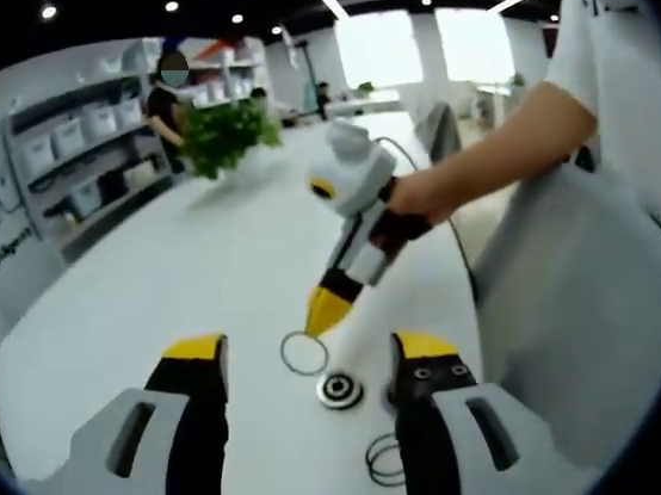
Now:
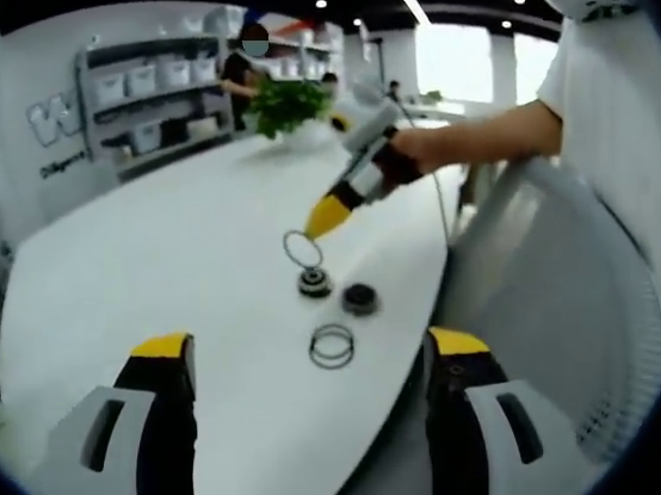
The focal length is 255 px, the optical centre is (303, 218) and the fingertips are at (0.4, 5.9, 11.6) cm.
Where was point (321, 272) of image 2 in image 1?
[345, 378]
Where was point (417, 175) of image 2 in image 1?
[425, 229]
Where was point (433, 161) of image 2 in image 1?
[442, 208]
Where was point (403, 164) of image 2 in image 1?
[408, 223]
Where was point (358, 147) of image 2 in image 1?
[348, 213]
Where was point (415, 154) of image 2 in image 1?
[421, 209]
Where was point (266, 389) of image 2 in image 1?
out of view
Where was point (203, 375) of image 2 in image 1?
out of view
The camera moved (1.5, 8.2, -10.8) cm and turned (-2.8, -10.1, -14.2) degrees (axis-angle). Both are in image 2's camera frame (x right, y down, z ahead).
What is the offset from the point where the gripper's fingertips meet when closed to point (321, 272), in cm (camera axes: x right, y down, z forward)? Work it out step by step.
In image 1: (345, 378)
Lens distortion: too large to triangulate
Estimated depth ≈ 31.3 cm
Right of the camera ≈ 2.3 cm
Down from the camera ≈ 6.8 cm
Offset = (right, down, depth) − fingertips = (2.3, 6.8, 31.3) − (0.4, 5.9, 11.6) = (1.9, 0.9, 19.7) cm
Would closing now pinch that exact spot? no
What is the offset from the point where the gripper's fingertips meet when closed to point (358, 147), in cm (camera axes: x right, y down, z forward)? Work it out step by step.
In image 1: (348, 213)
Lens distortion: small
Corrected for the turn = (348, 213) rotated by (2.8, 10.1, 14.2) degrees = (397, 218)
Disparity in y = 218 − 147 = 71 px
Pixels from centre = 218 − 218 = 0 px
Depth = (focal length × move down − pixels from centre × move ahead) ÷ disparity = (255 × 8.2 − 0 × (-10.8)) ÷ 71 = (2091 − 0) ÷ 71 = 2091 ÷ 71 = 29.5 cm
Right of the camera ≈ 6.7 cm
Down from the camera ≈ -8.6 cm
Offset = (right, down, depth) − fingertips = (6.7, -8.6, 29.5) − (0.4, 5.9, 11.6) = (6.3, -14.5, 17.9) cm
Would closing now pinch that exact spot? no
